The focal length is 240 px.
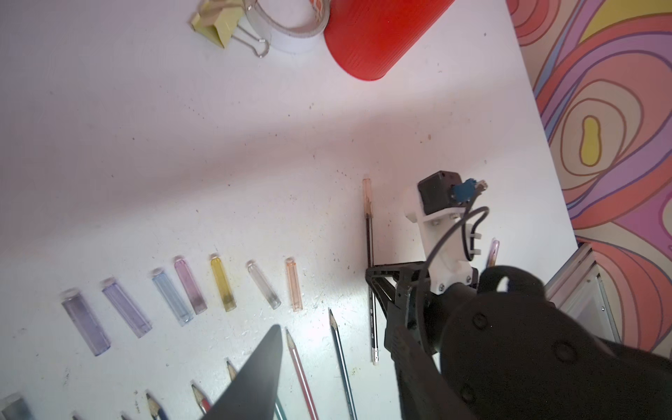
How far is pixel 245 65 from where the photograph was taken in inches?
9.79

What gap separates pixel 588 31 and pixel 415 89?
0.377 meters

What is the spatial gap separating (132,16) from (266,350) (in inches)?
11.56

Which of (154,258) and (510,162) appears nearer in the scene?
(154,258)

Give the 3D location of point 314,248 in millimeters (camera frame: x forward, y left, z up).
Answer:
(263, 26, -44)

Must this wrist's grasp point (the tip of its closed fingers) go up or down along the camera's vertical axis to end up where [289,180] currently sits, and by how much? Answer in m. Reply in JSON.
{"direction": "up", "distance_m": 0.077}

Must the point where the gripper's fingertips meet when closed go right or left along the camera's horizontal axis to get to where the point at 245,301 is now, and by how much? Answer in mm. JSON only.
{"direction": "left", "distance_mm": 90}

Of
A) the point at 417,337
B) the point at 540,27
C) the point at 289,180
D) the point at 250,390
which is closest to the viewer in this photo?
the point at 250,390

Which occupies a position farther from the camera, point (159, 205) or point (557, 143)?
point (557, 143)

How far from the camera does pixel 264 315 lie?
237 millimetres

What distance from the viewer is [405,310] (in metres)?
0.193

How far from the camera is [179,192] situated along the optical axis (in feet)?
0.707

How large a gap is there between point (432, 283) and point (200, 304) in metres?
0.204

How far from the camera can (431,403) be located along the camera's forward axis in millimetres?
60

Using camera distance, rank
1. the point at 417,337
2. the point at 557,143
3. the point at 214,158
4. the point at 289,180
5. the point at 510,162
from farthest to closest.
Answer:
the point at 557,143, the point at 510,162, the point at 289,180, the point at 214,158, the point at 417,337

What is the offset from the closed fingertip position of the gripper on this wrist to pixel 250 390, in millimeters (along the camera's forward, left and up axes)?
(-32, 24, 4)

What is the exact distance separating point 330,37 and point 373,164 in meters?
0.151

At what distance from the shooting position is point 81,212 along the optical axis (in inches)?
7.38

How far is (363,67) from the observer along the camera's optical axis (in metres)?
0.286

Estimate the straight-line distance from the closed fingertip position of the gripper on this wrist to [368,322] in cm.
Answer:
20.8

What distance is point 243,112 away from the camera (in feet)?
0.802

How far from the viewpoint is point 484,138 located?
0.402 meters

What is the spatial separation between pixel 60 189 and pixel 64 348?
0.113m

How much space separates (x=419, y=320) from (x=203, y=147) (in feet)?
0.789

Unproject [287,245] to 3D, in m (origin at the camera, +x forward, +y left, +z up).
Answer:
(0.252, 0.053, -0.040)

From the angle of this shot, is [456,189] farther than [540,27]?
No

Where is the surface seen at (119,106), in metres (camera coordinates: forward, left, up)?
(0.203, 0.188, 0.081)
